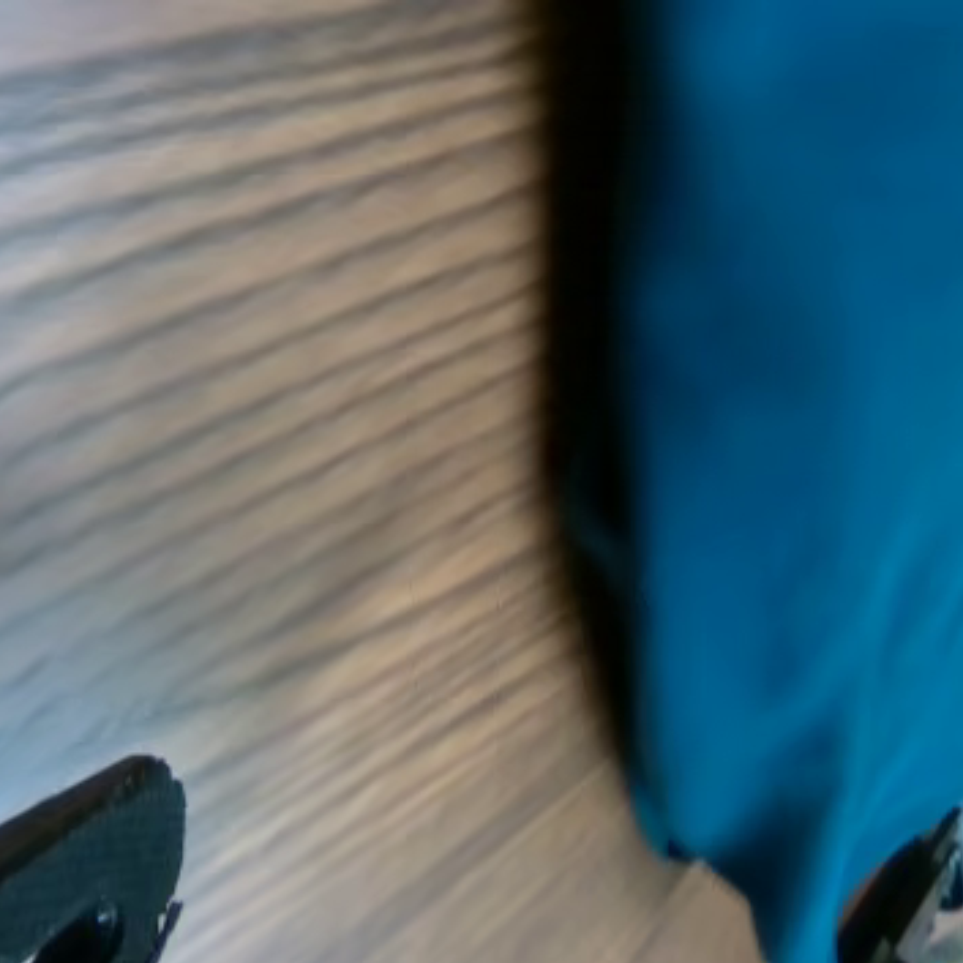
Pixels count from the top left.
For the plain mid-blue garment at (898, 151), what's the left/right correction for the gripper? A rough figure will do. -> 5 centimetres right, roughly.
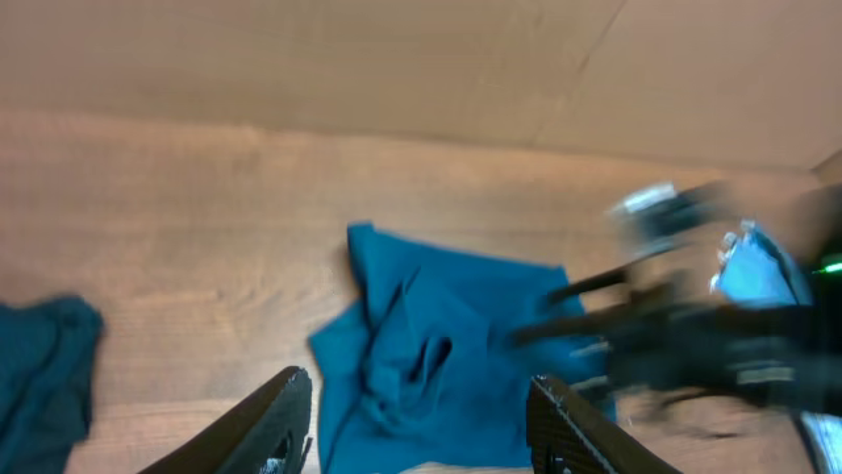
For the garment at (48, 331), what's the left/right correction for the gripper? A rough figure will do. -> 33 centimetres left, roughly.
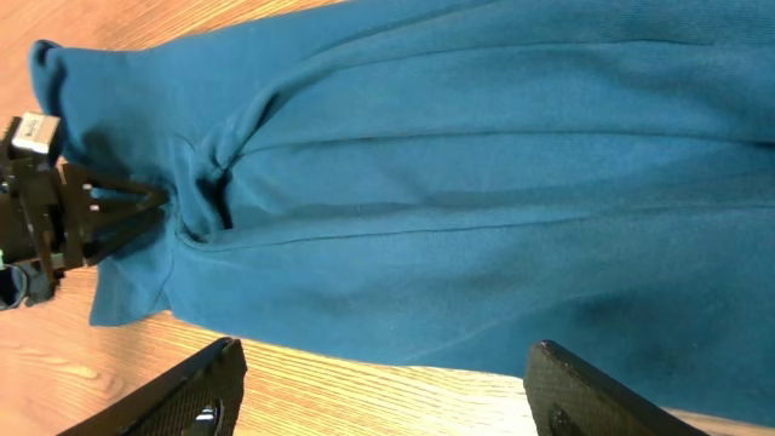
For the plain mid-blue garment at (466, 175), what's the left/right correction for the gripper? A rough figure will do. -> 5 centimetres right, roughly.
